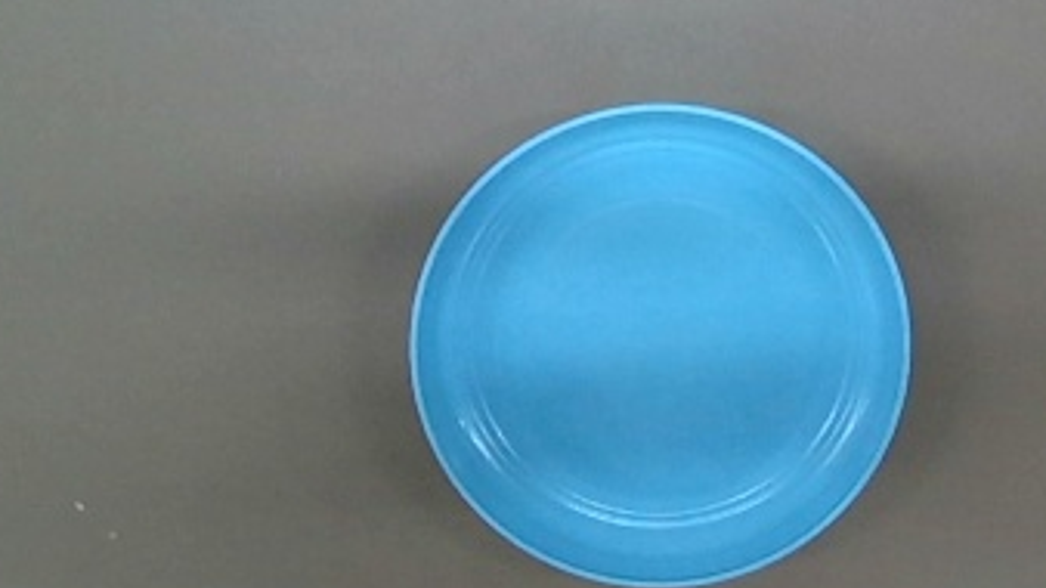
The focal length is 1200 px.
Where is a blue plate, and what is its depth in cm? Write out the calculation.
Position in the image: (657, 354)
Opposite edges: (413, 346), (908, 346)
Apparent size = 908 - 413 = 495 px
True size: about 19.7 cm
Depth = focal length * true size / apparent size = 1200 * 19.7 / 495 = 47.8 cm
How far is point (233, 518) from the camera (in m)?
0.500
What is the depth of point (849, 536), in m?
0.519
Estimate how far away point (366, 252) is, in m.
0.487
